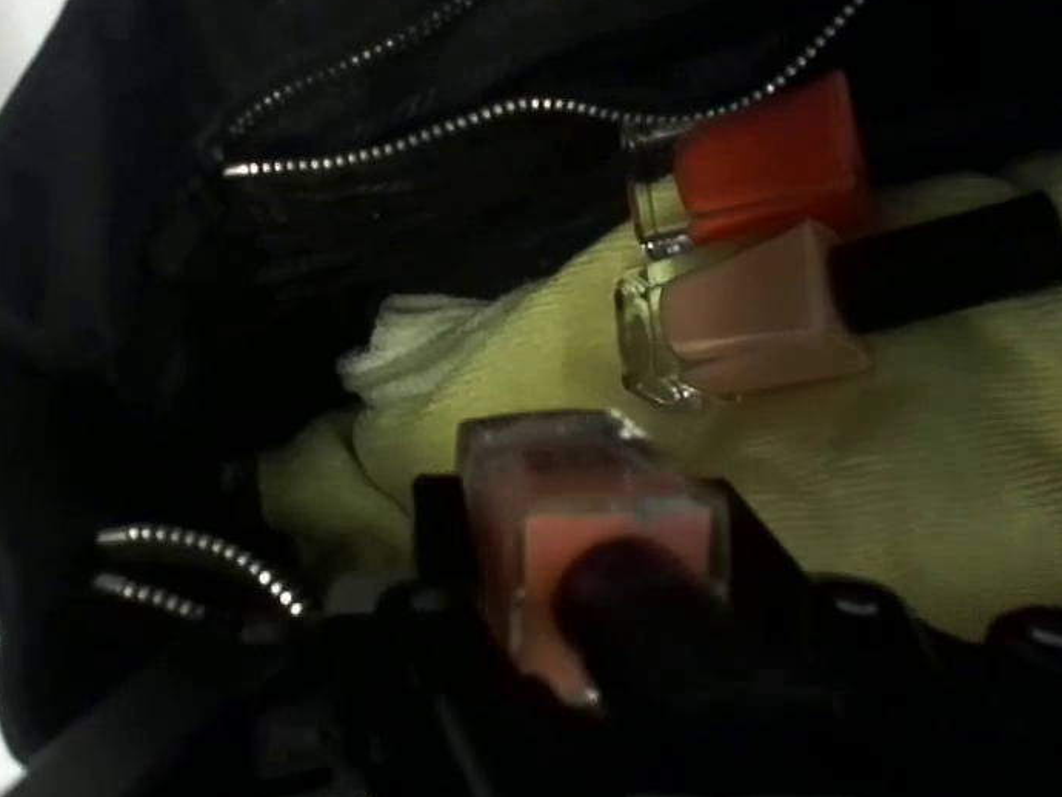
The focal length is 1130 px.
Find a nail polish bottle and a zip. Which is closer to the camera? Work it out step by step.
Nail polish bottle: pixel (744, 326), depth ≈ 21.6 cm
Zip: pixel (511, 106), depth ≈ 18.8 cm
Compare the depths: 18.8 < 21.6
Closer to the camera: zip
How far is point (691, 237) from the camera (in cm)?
21.9
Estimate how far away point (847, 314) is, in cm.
20.9
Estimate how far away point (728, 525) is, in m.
0.149
